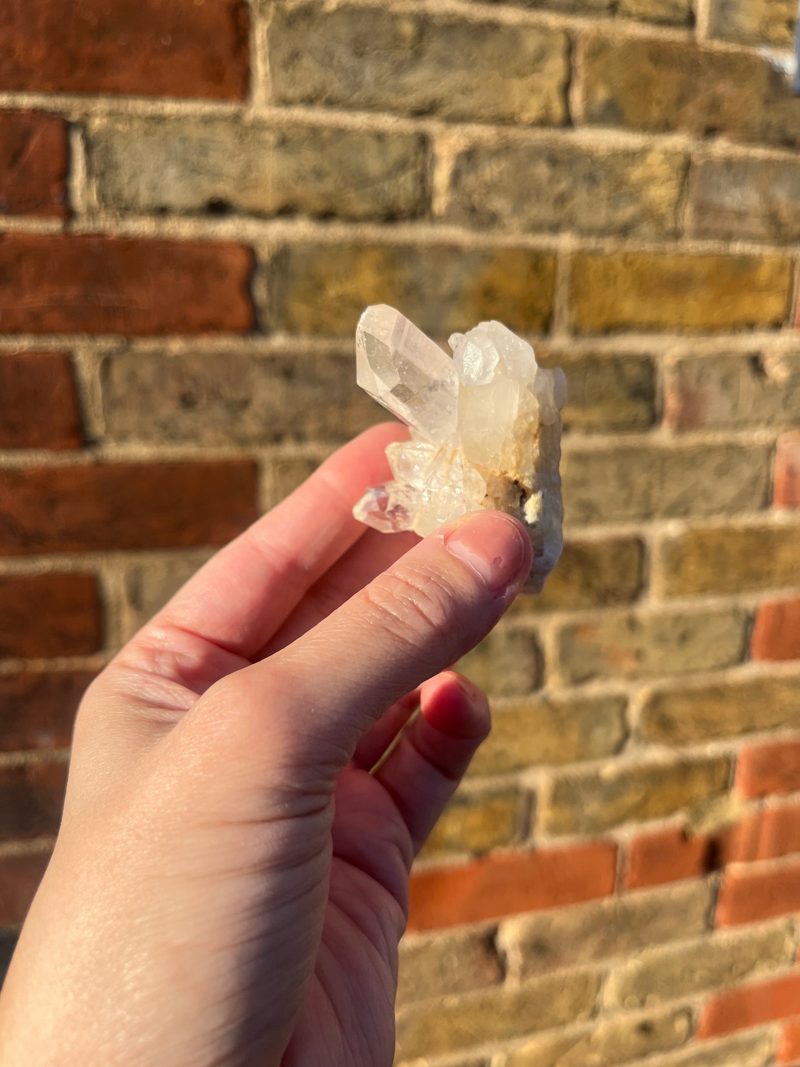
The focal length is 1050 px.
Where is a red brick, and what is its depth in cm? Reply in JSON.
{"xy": [511, 883], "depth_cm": 76.8}
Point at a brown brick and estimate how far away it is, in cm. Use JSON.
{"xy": [254, 168], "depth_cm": 63.0}
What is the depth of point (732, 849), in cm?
81.3
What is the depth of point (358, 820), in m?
0.64
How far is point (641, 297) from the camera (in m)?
0.70
